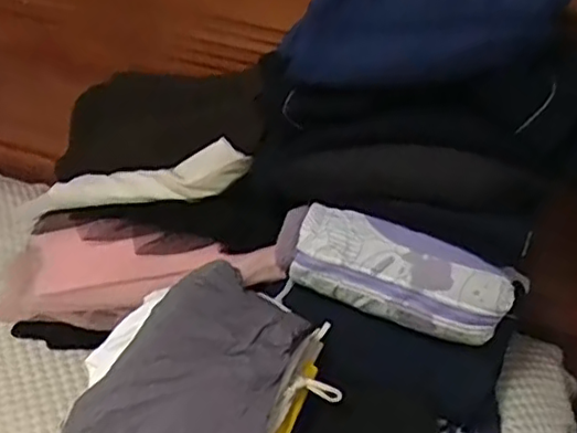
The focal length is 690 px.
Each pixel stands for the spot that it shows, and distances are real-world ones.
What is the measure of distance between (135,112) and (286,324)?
427mm

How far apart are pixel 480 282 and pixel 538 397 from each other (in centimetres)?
34.4

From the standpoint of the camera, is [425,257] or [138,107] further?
[138,107]

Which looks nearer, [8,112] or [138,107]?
[138,107]

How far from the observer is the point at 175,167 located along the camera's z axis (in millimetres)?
1067

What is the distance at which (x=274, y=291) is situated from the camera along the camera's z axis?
3.244 ft

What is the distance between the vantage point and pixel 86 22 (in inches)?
52.87

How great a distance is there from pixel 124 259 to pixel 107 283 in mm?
47

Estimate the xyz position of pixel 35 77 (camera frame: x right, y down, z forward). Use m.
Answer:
(-0.510, -0.280, 1.409)

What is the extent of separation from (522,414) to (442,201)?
0.39 m

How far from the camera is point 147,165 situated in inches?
43.03

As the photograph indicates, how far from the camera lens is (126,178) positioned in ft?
3.67

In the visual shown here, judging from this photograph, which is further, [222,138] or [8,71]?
[8,71]

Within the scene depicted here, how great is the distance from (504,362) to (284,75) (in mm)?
573

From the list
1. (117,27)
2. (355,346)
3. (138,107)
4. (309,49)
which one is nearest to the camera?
(309,49)

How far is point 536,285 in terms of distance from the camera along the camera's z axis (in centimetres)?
115.2

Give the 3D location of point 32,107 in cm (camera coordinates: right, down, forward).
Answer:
(-53.0, -22.5, 144.6)

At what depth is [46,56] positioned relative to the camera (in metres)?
1.39

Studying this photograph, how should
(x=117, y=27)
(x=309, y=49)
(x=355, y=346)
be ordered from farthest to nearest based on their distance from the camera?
(x=117, y=27) > (x=355, y=346) > (x=309, y=49)

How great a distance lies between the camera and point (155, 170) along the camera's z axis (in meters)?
1.09

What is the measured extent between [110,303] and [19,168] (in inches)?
24.86

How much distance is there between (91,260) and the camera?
41.53 inches

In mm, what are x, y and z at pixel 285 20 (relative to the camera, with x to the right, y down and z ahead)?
(-5, -321, 1131)
